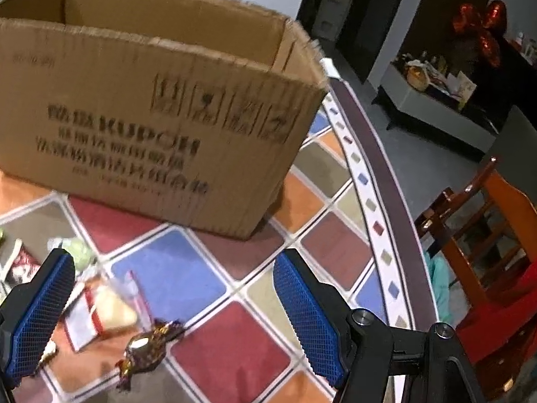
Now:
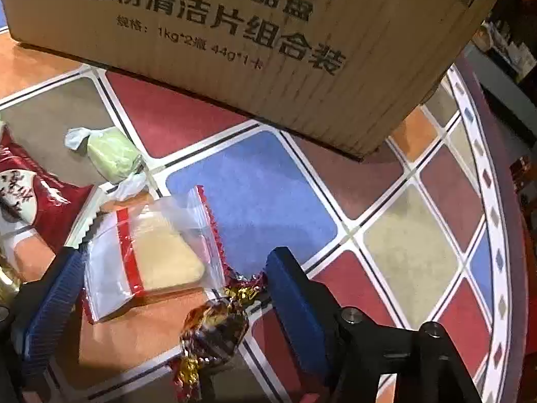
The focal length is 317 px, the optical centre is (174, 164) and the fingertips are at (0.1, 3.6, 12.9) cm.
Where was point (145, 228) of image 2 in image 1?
[101, 295]
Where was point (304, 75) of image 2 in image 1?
[188, 197]
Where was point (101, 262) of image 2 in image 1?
[77, 316]
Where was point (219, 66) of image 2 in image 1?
[137, 195]
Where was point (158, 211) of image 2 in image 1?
[108, 285]
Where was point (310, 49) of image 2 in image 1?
[188, 183]
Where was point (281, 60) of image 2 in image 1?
[172, 190]
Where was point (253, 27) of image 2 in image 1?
[152, 174]
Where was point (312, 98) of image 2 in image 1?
[197, 209]
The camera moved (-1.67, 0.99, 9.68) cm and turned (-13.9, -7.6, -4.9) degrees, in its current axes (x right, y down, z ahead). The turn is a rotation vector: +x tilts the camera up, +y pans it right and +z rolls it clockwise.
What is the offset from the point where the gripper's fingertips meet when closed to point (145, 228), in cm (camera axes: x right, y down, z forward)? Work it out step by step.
In image 1: (101, 295)
Lens distortion: too large to triangulate
Depth ≈ 12.1 cm
Right of the camera = (x - centre x) · depth / focal length = (145 - 174) · 12.1 / 317 = -1.1 cm
Down from the camera = (y - centre y) · depth / focal length = (228 - 164) · 12.1 / 317 = 2.4 cm
From the fingertips = (right, down, depth) - fingertips = (-1.1, 2.4, 12.1) - (0.1, 3.6, 12.9) = (-1.2, -1.2, -0.8) cm
If I closed now, would that point be between the fingertips? maybe
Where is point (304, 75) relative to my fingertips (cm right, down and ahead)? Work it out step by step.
In image 1: (188, 197)
Lens distortion: too large to triangulate
Depth ≈ 12.9 cm
Right of the camera ≈ 5.8 cm
Down from the camera ≈ -4.0 cm
From the fingertips = (right, down, depth) - fingertips = (5.8, -4.0, 12.9) - (0.1, 3.6, 12.9) = (5.7, -7.6, 0.0) cm
If I closed now, would that point be between the fingertips? no
